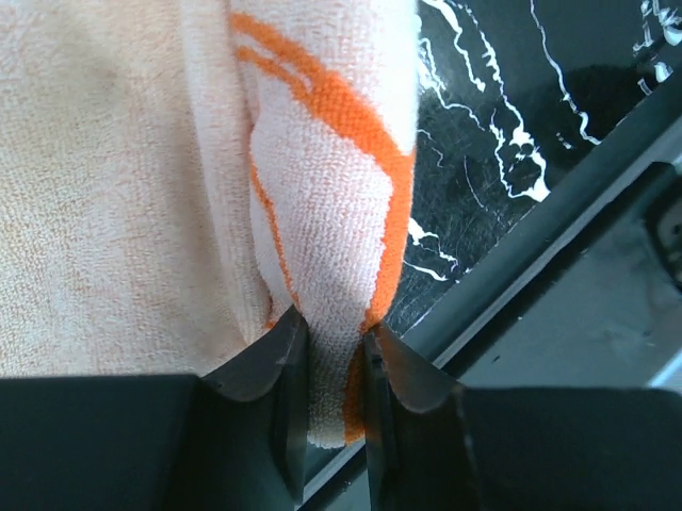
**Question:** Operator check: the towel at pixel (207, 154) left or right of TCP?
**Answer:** left

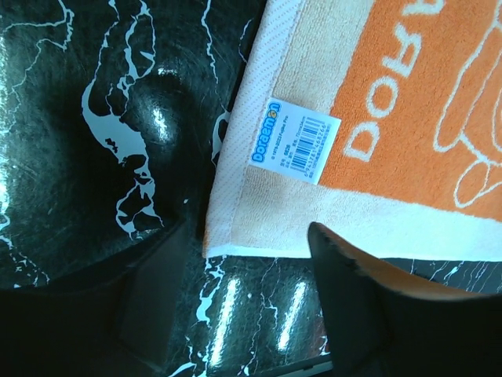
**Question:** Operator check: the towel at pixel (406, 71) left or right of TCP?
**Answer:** right

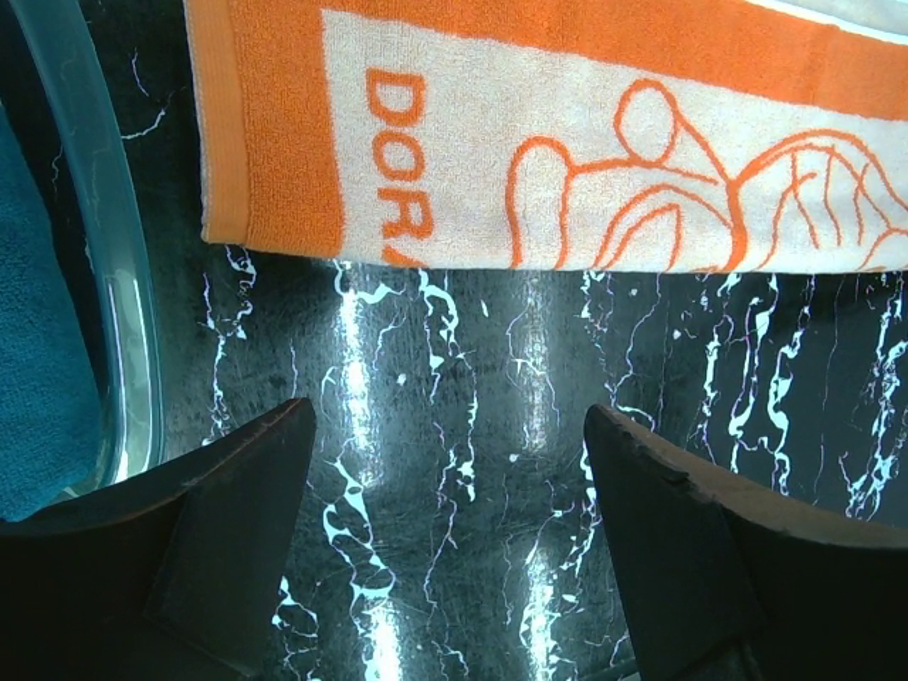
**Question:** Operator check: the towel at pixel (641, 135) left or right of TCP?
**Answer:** right

